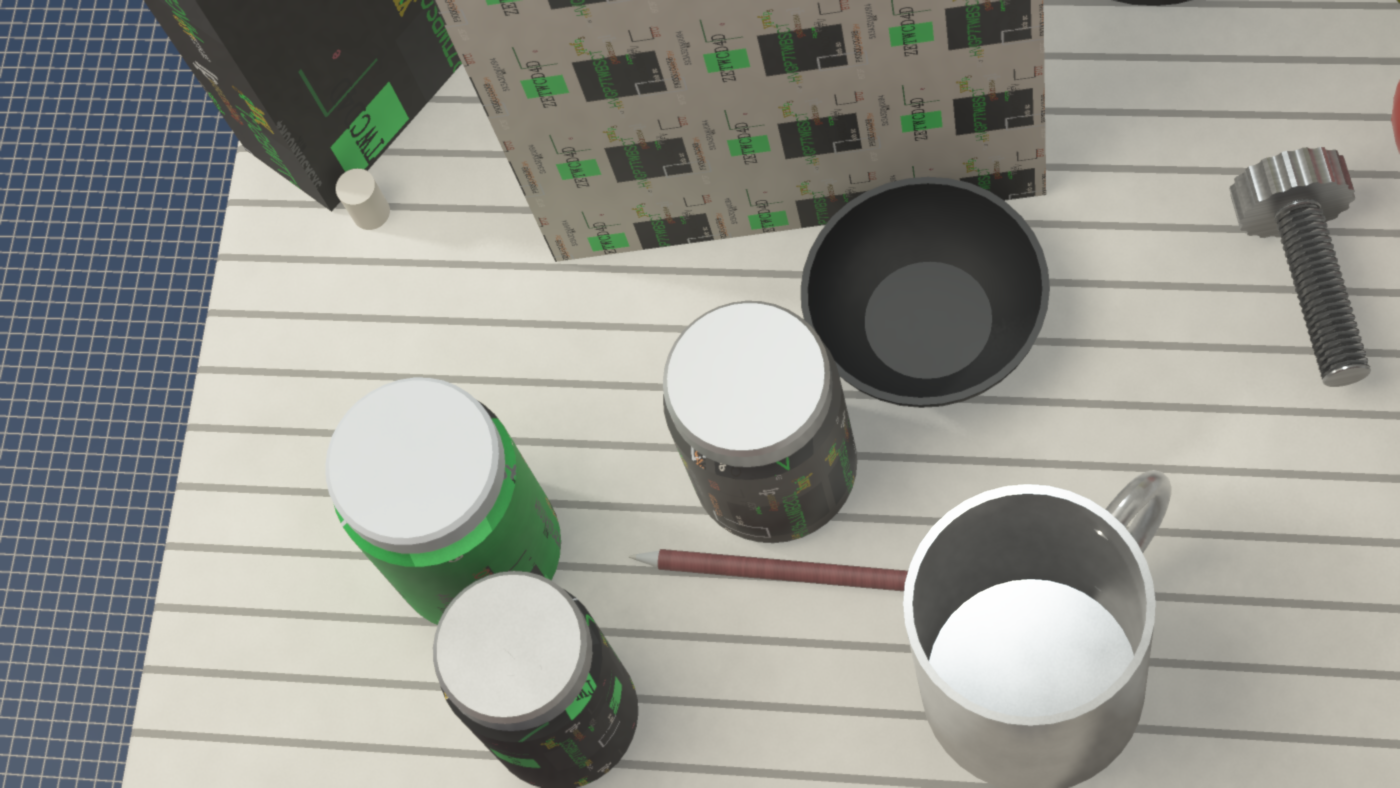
Q: Given 40 centimetres, is point column 1172, row 146 nearer the camera than that?
A: No.
Q: Given 40 centimetres, is point column 780, row 81 nearer the camera than that?
A: No.
Q: Given 80 centimetres, is the cap near column 363, row 199 nearer the camera than that?
A: No.
Q: Given 130 centimetres, is the bowl near column 926, row 291 nearer the camera than that?
A: Yes.
Q: Given 40 centimetres, is the jar near column 437, row 493 nearer the camera than that?
A: No.
Q: Given 50 centimetres, is point column 1331, row 331 nearer the camera than that?
A: No.
